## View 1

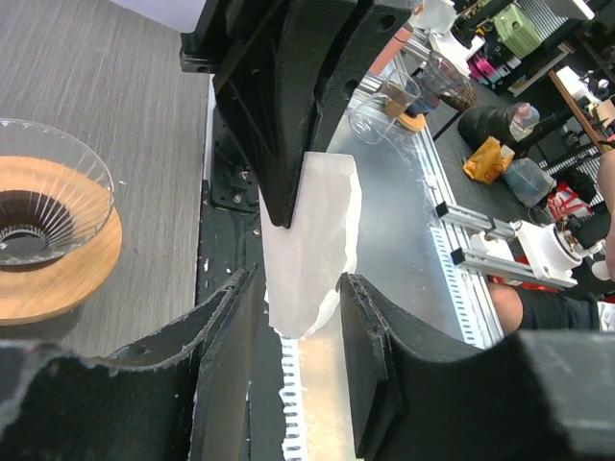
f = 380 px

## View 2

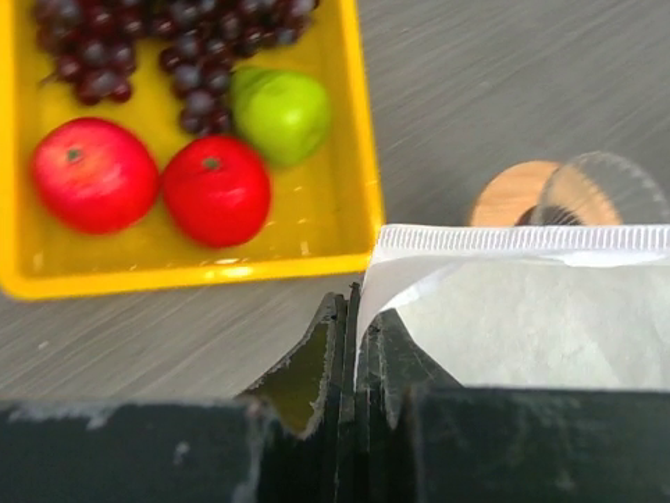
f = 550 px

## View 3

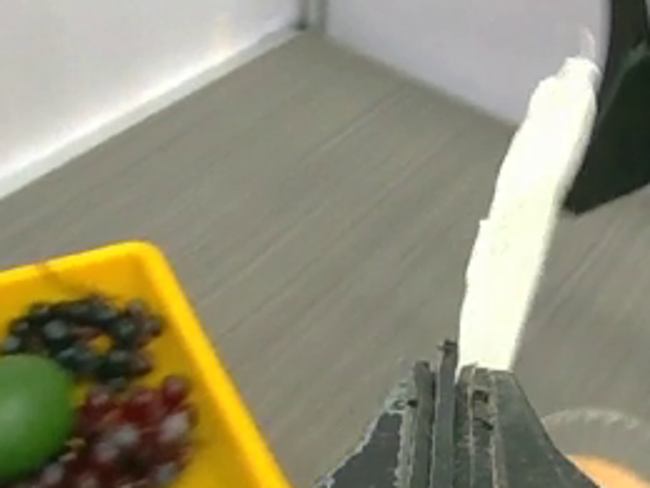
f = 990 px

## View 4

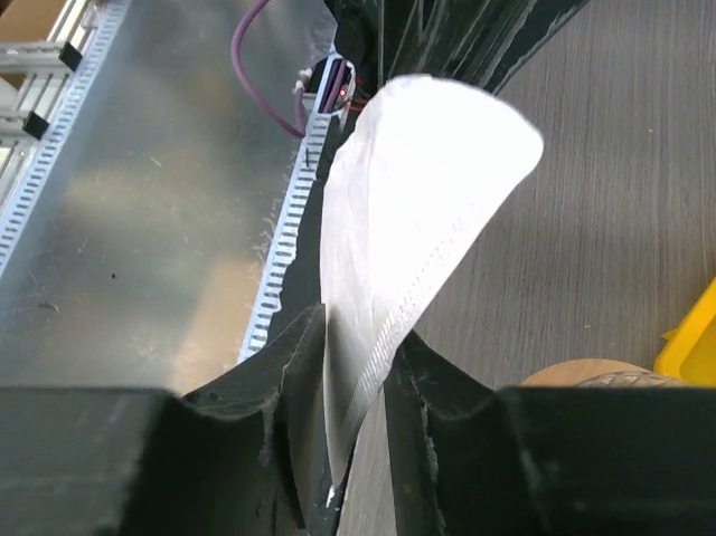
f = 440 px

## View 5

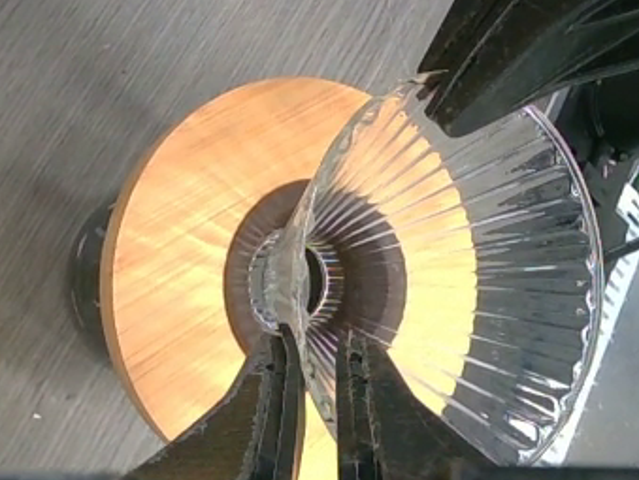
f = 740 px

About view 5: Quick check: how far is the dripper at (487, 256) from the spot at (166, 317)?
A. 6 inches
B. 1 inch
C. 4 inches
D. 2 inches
C
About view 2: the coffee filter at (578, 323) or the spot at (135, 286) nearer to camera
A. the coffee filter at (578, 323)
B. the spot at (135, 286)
A
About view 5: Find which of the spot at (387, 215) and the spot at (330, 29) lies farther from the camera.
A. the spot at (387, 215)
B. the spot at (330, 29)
B
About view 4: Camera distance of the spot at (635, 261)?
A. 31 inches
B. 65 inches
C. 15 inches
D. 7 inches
C
